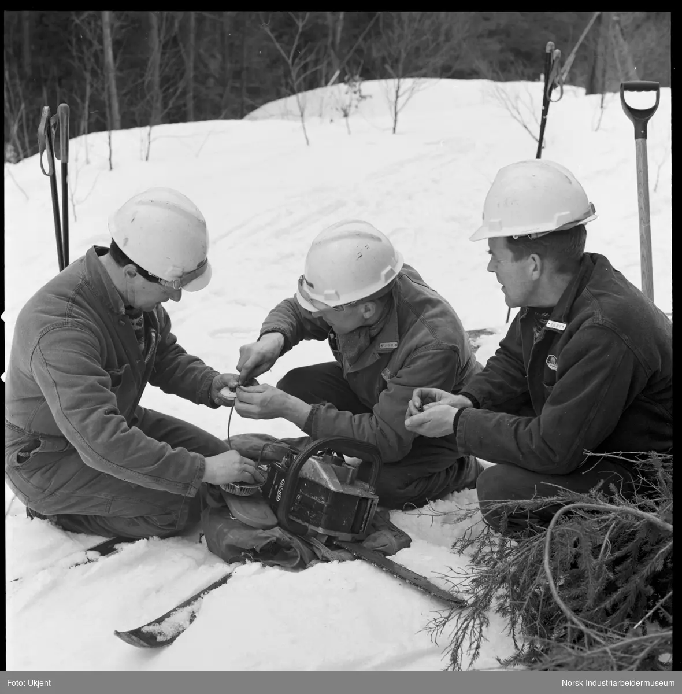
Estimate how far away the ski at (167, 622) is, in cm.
253.7
